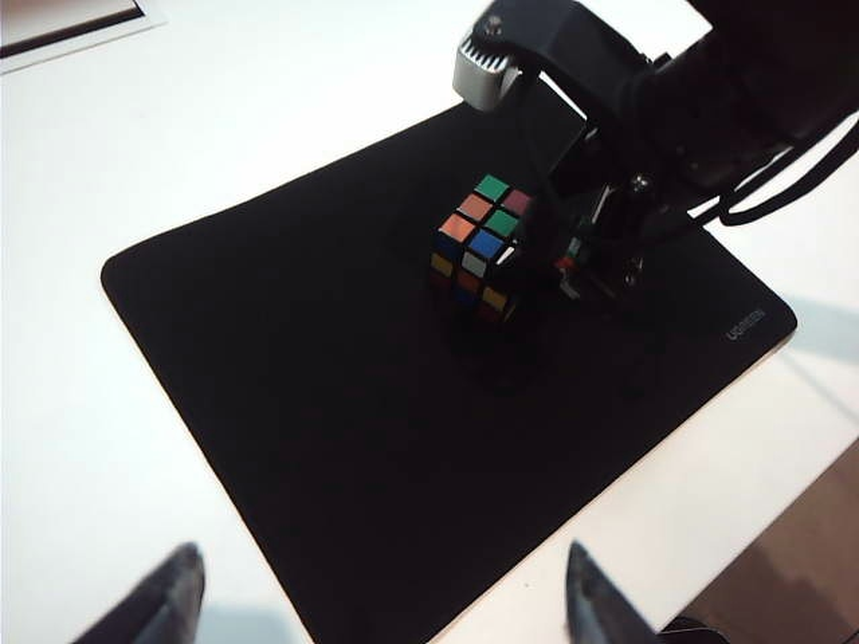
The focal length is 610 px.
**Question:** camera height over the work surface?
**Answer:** about 34.0 centimetres

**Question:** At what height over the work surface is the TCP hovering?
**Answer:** about 23.8 centimetres

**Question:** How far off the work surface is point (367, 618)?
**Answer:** about 0.0 centimetres

